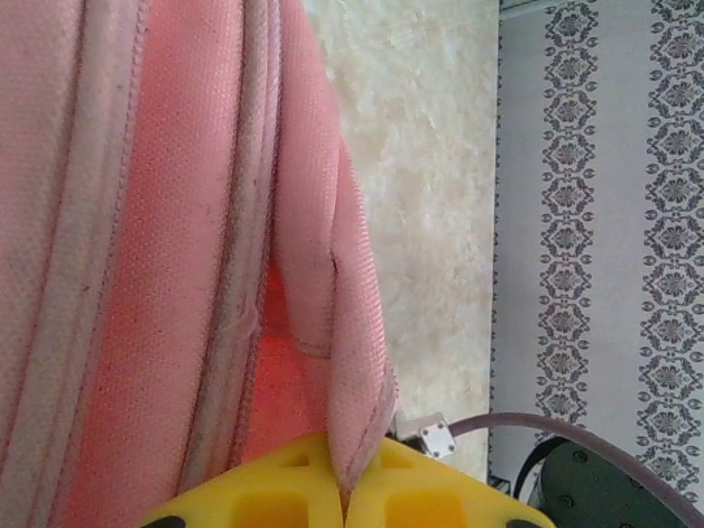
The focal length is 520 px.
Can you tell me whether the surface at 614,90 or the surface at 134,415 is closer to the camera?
the surface at 134,415
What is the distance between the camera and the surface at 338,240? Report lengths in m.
0.086 meters
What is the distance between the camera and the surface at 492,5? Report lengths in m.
0.687 meters
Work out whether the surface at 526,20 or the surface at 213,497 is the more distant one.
the surface at 526,20
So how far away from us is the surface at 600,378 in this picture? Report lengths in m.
0.708 meters
